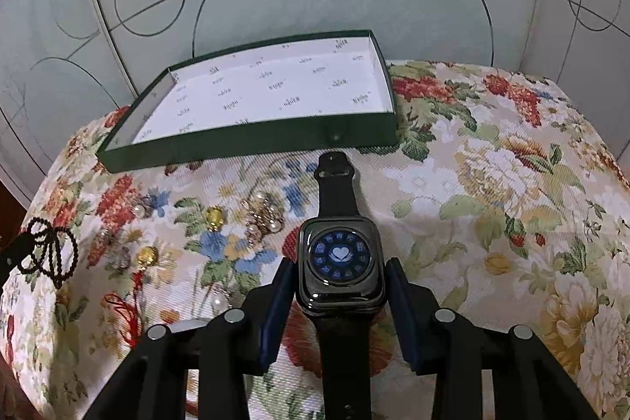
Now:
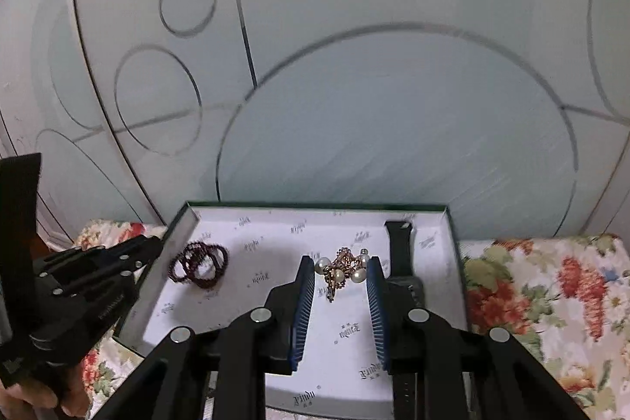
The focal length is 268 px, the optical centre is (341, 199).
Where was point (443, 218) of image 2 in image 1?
[369, 42]
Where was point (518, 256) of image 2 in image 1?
[440, 66]
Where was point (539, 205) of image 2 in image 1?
[460, 42]
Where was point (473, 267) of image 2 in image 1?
[397, 69]
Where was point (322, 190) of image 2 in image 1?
[274, 34]
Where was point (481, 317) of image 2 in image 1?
[406, 91]
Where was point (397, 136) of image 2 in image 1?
out of view
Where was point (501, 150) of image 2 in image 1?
out of view
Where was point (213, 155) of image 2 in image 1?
[191, 23]
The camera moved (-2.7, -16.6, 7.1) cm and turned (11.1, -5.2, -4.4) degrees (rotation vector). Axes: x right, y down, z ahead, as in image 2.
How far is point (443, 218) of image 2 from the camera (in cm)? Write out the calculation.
In image 1: (369, 42)
Lens distortion: too large to triangulate
Depth by eye: about 26.9 cm
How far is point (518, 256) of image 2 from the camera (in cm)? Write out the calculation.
In image 1: (440, 66)
Lens distortion: too large to triangulate
Depth by eye: about 24.6 cm
